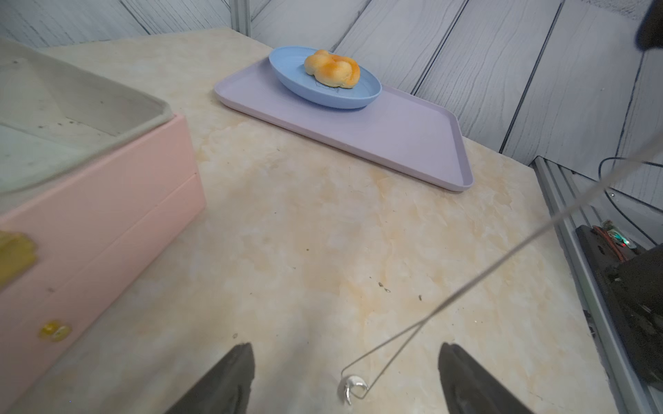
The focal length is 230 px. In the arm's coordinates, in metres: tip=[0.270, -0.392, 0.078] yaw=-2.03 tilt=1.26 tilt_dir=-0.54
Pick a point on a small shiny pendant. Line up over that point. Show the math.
Small shiny pendant: pixel (353, 385)
Going straight down, the gripper lands at: (313, 384)
Gap right in the image ≈ 0.025 m
Gap up in the image ≈ 0.001 m
Image right, in the arm's axes = (cos(yaw), sin(yaw)) = (cos(-2.03), sin(-2.03)) = (-0.443, -0.896)
Image up, in the arm's axes = (-sin(yaw), cos(yaw)) = (0.896, -0.443)
Move = gap right × image right + gap up × image up = 0.025 × (-0.443, -0.896) + 0.001 × (0.896, -0.443) = (-0.010, -0.023) m
Goal = tip + move = (0.270, -0.392) + (-0.010, -0.023) = (0.260, -0.415) m
Length of the move = √((-0.010)² + (-0.023)²) = 0.025 m
Already lined up (within 0.02 m)? 0.025 ≥ 0.02, so no
